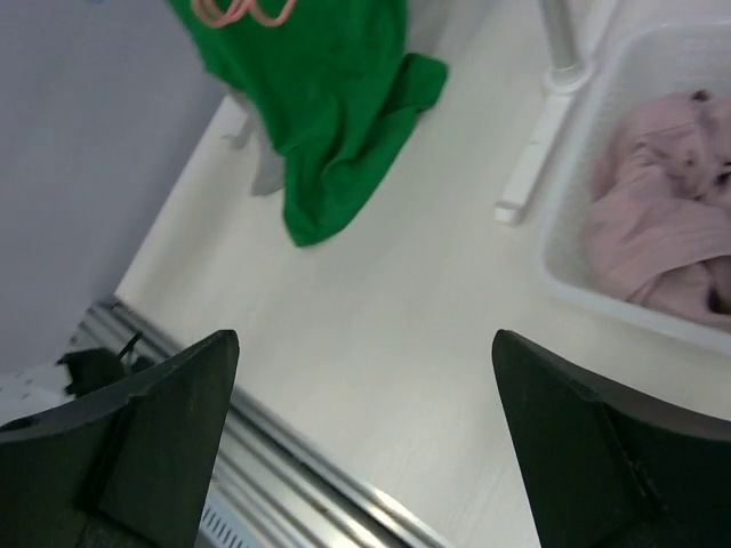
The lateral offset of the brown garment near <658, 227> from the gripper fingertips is 21 cm to the right.
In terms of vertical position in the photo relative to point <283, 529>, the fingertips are further up.
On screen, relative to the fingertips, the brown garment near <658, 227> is higher.
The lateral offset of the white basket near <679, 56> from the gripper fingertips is 27 cm to the right.
